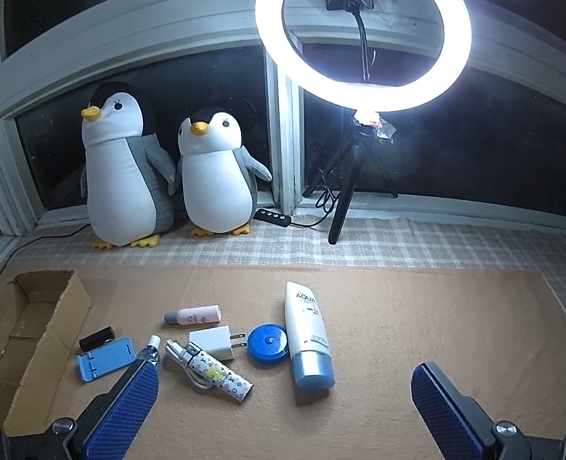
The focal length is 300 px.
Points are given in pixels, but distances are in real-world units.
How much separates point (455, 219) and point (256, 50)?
49.4 cm

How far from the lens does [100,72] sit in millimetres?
439

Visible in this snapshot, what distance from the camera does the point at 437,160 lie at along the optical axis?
53.8 cm

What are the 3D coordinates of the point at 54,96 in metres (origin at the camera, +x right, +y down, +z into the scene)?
(-0.486, -0.316, 0.469)

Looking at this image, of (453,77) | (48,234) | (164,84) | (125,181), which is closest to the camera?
(453,77)

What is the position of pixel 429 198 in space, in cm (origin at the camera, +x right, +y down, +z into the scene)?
(30.4, -7.5, 57.6)

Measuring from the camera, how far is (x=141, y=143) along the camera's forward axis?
1.491 feet

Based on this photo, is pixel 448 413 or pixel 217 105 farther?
pixel 217 105

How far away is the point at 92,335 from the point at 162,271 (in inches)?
6.06

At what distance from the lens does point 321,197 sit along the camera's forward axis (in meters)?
0.58

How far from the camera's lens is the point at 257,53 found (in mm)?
457

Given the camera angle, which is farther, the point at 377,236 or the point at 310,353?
the point at 377,236

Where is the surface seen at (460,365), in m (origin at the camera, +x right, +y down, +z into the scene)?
(0.208, 0.149, 0.279)

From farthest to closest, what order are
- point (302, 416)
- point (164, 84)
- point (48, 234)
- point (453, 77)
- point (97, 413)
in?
point (48, 234), point (164, 84), point (453, 77), point (302, 416), point (97, 413)

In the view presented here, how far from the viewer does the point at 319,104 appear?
0.48 meters

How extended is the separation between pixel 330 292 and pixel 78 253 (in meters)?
0.49

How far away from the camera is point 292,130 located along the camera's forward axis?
1.603 feet

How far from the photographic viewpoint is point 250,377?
290 millimetres

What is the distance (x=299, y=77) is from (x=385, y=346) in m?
0.36

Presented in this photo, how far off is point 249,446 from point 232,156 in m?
0.39

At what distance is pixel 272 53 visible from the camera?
35.6 centimetres

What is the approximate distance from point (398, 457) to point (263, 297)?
0.26m

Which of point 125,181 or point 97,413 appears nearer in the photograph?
point 97,413
